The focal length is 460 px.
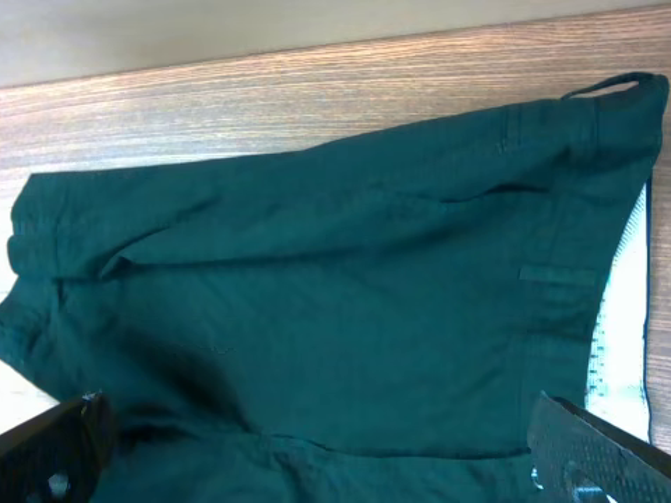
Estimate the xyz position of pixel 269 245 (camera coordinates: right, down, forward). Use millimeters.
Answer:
(-52, -5, 354)

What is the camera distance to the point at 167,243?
1.238 ft

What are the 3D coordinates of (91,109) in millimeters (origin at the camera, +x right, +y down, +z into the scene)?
(-256, -149, 465)

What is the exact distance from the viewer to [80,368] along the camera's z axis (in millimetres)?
395

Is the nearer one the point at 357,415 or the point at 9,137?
the point at 357,415

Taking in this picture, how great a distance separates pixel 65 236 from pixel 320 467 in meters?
0.310

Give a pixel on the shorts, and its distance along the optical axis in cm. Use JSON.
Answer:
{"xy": [326, 292], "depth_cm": 34.7}

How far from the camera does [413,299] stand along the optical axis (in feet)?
1.077

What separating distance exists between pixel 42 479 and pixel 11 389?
0.438 meters

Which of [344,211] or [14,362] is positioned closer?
[344,211]

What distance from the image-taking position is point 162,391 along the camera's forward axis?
1.194 feet

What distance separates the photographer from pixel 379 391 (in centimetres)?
32.1

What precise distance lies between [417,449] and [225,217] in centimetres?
22.6

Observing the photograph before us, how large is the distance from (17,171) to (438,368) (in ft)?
1.567

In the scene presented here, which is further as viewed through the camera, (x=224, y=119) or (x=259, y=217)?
(x=224, y=119)

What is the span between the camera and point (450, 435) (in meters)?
0.301

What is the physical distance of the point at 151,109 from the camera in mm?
440

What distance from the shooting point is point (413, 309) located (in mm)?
327
